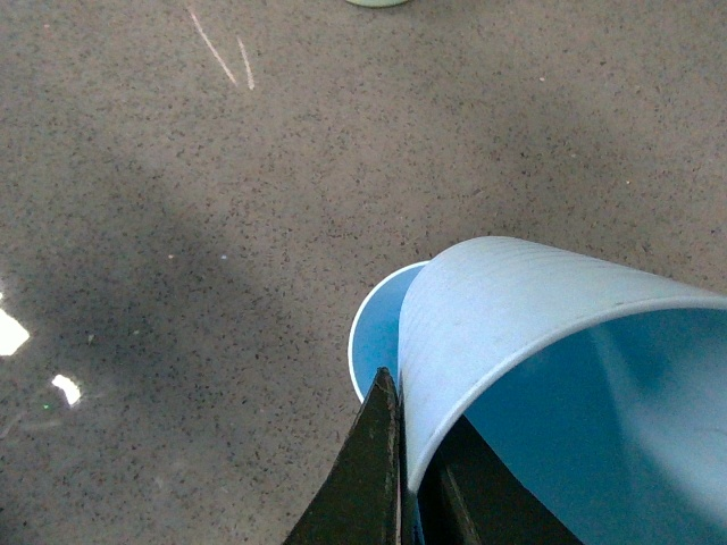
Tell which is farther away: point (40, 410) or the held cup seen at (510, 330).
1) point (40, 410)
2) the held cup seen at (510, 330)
1)
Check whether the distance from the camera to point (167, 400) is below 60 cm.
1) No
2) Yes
2)
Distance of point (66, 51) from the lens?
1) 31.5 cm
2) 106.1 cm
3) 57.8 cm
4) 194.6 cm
1)
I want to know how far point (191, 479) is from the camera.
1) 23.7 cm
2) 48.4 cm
1)
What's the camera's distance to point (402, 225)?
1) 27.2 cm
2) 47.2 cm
1)
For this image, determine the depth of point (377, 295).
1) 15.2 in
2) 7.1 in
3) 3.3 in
2)
